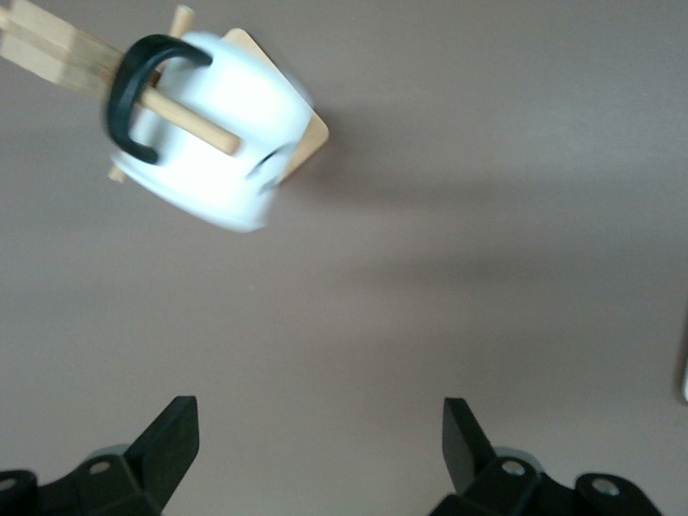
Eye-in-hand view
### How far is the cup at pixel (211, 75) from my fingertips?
17.2 cm

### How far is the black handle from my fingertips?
17.9 cm

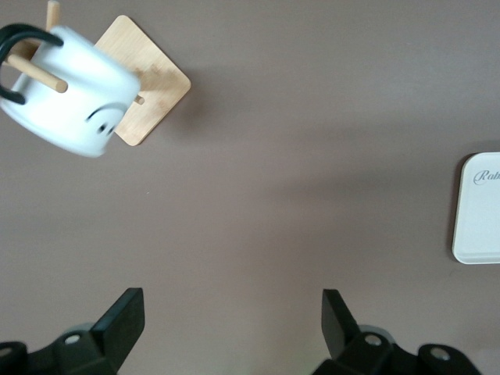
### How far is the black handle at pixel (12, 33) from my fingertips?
25.4 cm

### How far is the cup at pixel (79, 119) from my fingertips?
20.6 cm

